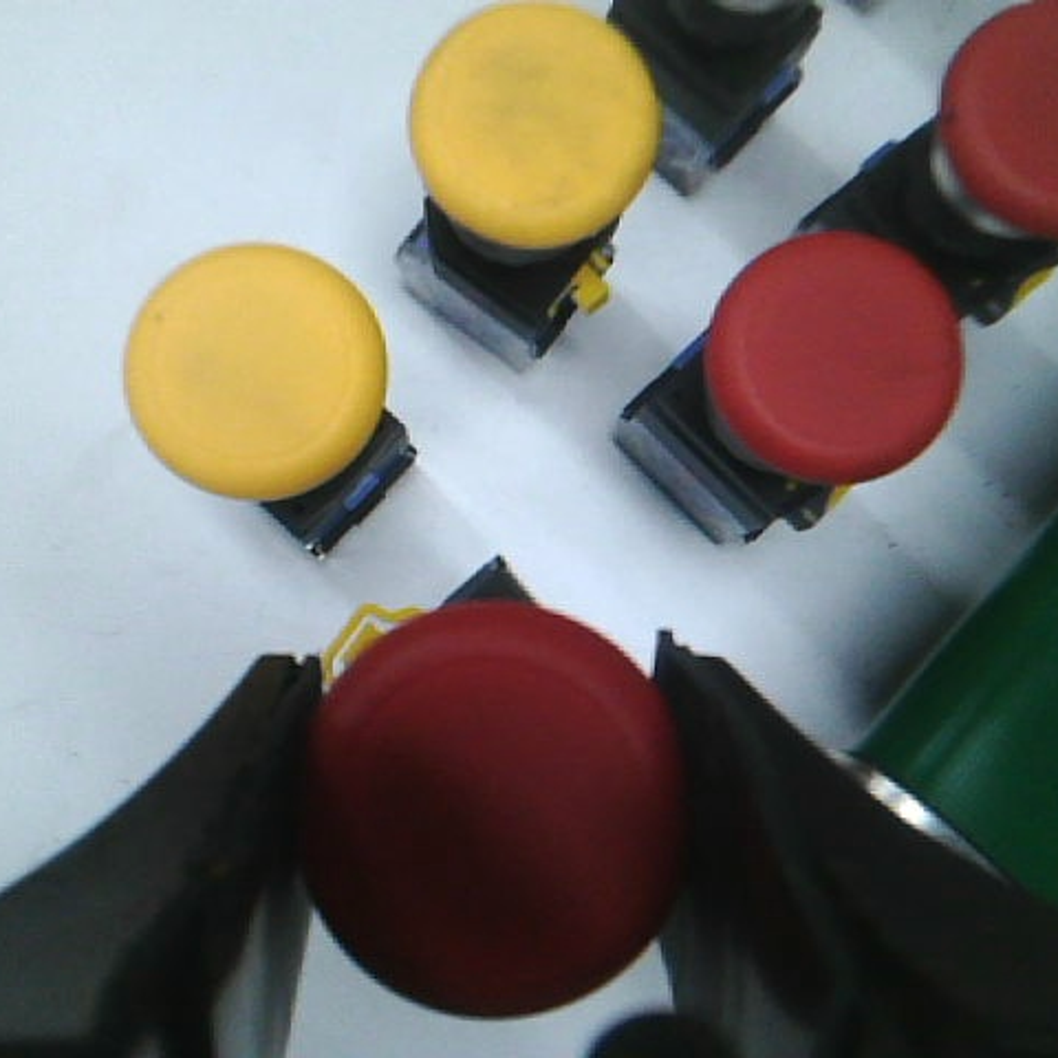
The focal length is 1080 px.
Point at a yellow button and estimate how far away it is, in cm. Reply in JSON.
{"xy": [254, 358], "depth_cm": 15.6}
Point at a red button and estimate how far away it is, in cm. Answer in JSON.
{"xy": [494, 805], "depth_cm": 10.2}
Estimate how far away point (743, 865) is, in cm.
9.2
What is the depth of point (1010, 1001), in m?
0.060
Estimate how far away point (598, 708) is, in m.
0.104
